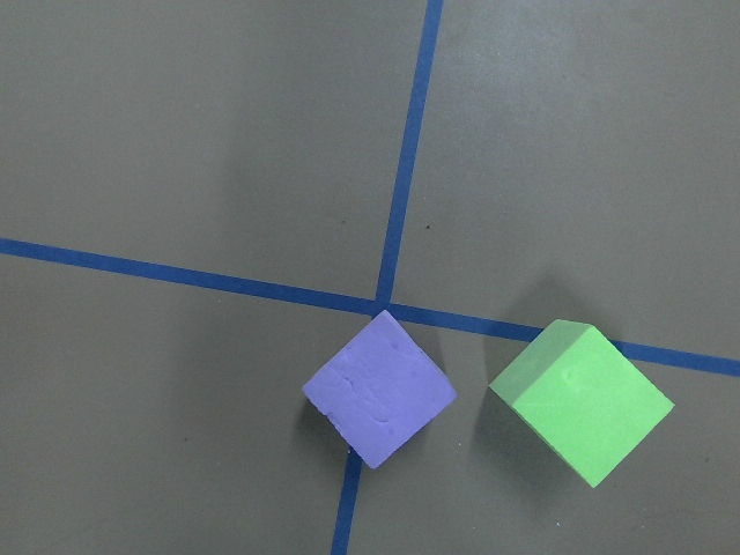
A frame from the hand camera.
What distance is the green cube near [571, 386] from the camera at? 277 millimeters from the camera.
How much jaw opening does the green cube near [571, 386] require? Somewhere near 78 millimeters.
For my lab report, what is the width of the purple cube near [382, 387]? Best guess: 61 millimeters.
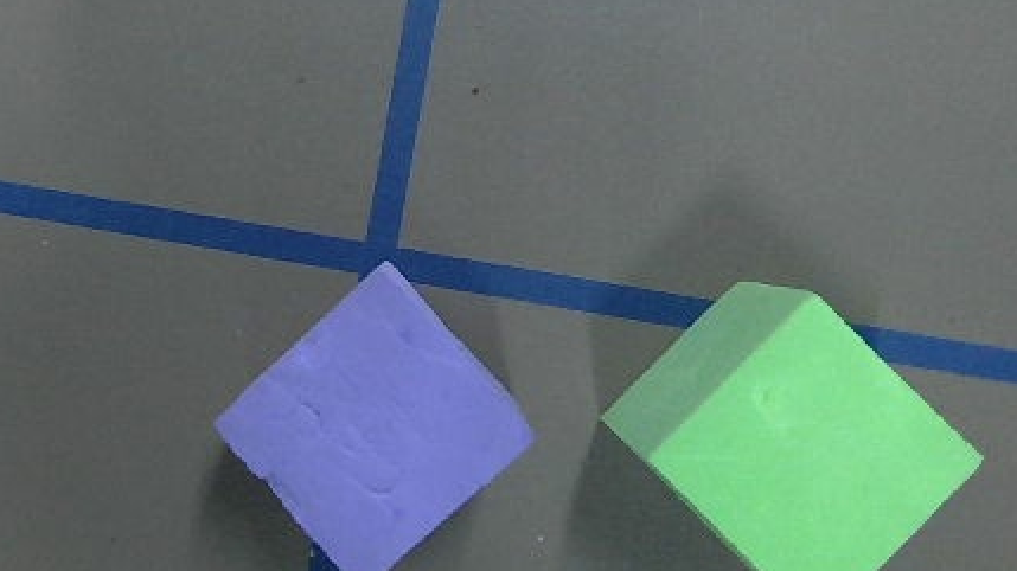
What distance is the green cube near [771, 420] from the camera at? 275 millimeters from the camera.
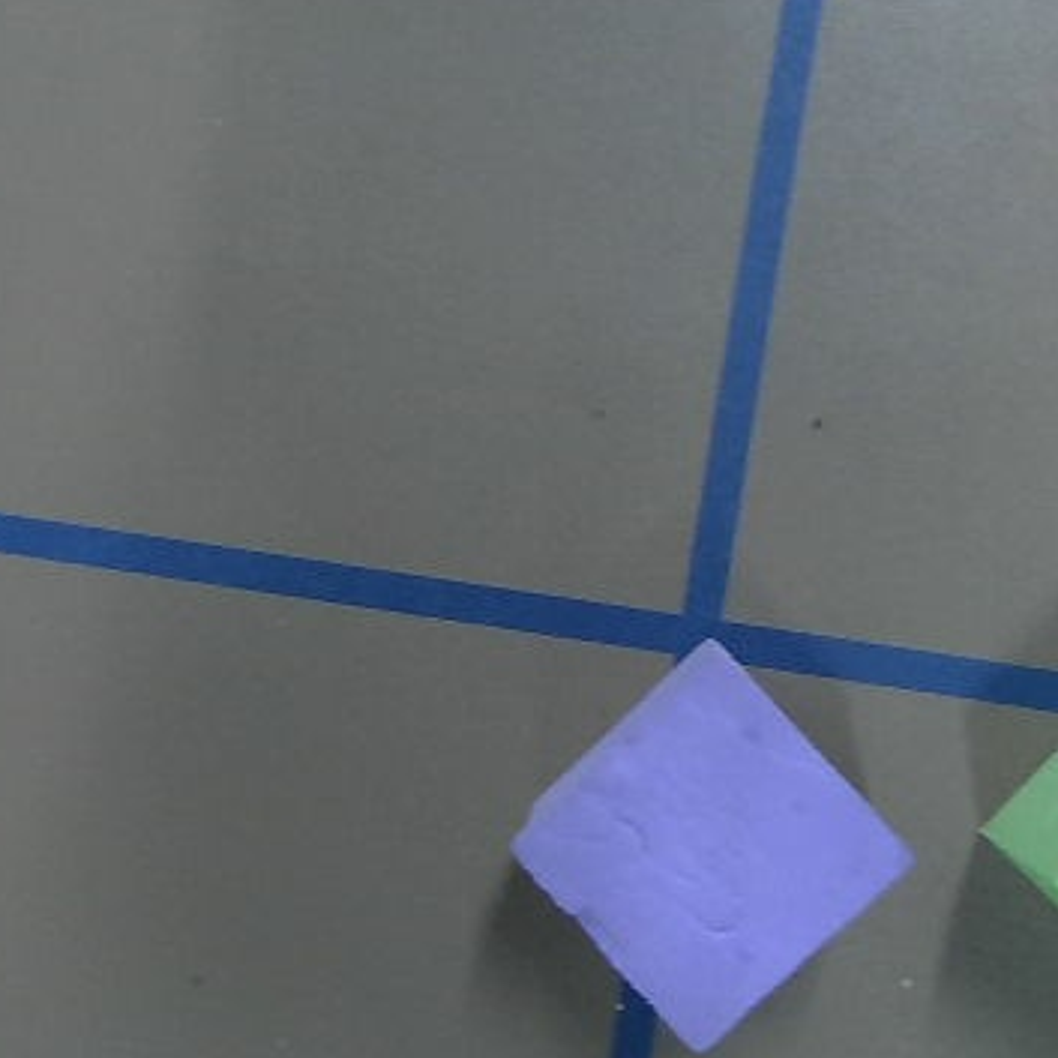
What distance is the purple cube from the camera at? 285 millimeters from the camera.
